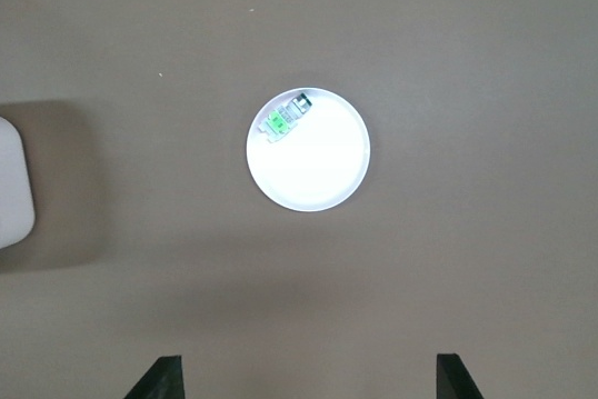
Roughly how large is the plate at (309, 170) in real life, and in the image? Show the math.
Actual size ~ 18.5 cm
Edge pixels: (308, 88), (308, 211)
Size in the image = 211 - 88 = 123 px
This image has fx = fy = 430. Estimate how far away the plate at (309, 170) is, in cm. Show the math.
Depth = focal length * actual size / size in the image = 430 * 18.5 / 123 = 64.7 cm
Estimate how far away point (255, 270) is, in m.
0.683
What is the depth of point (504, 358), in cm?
70.8
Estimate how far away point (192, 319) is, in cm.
68.9
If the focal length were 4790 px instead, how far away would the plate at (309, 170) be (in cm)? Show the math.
Depth = focal length * actual size / size in the image = 4790 * 18.5 / 123 = 720.4 cm
